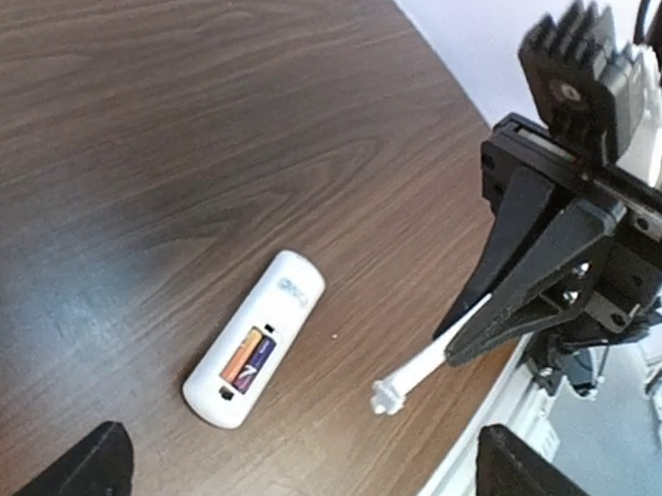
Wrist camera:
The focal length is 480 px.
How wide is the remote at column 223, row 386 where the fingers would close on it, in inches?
1.8 inches.
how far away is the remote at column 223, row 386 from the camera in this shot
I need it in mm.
290 millimetres.
